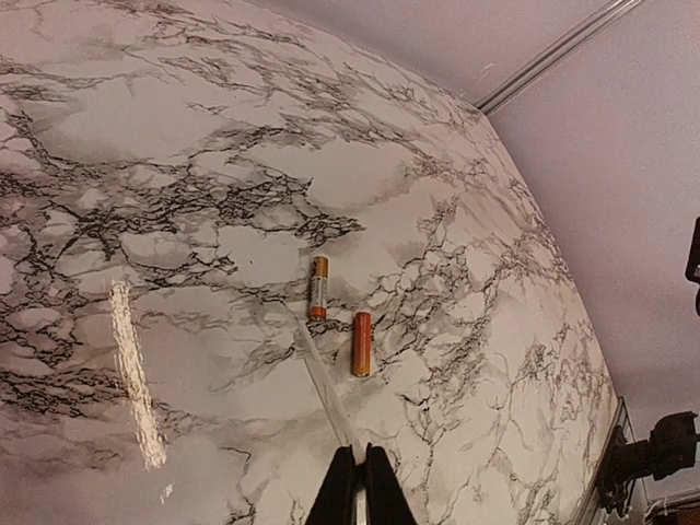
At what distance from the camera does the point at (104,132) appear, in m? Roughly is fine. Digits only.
0.18
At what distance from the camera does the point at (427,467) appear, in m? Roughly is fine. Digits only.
0.23
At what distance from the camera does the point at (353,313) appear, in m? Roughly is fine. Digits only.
0.25
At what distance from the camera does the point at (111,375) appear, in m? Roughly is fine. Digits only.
0.14
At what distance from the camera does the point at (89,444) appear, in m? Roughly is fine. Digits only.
0.12
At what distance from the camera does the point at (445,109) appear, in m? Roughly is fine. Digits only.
0.58
